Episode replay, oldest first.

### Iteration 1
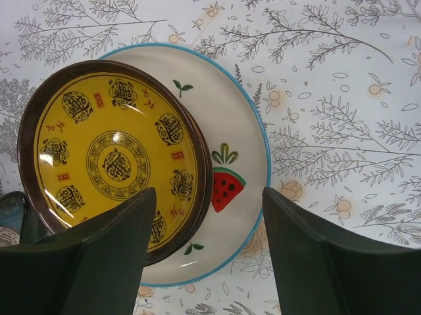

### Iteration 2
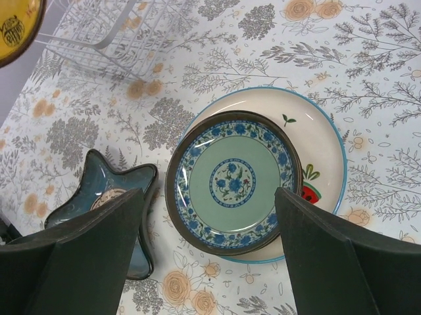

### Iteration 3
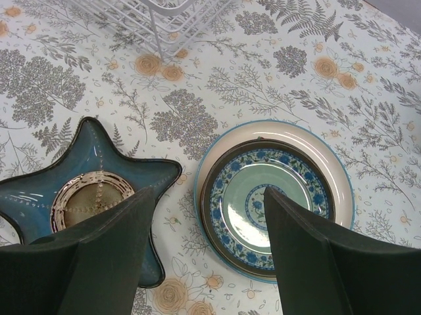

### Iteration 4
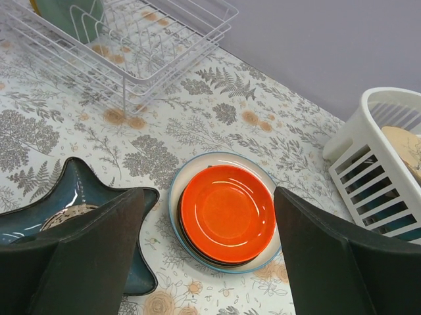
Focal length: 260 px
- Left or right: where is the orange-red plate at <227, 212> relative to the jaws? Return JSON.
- {"estimate": "right"}
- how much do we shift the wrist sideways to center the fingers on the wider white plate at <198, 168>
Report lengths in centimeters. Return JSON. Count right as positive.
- {"right_cm": -2.1}
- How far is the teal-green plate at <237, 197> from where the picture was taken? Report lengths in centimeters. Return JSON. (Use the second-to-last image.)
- {"estimate_cm": 30.2}
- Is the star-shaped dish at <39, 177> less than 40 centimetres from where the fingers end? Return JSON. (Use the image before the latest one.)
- {"estimate": true}
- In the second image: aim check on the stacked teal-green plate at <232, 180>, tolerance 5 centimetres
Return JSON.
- {"estimate": false}
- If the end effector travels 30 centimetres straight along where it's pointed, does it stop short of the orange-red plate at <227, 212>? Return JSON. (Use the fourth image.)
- {"estimate": false}
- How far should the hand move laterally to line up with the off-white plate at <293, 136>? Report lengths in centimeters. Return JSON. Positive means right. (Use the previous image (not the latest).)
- {"right_cm": 11.4}
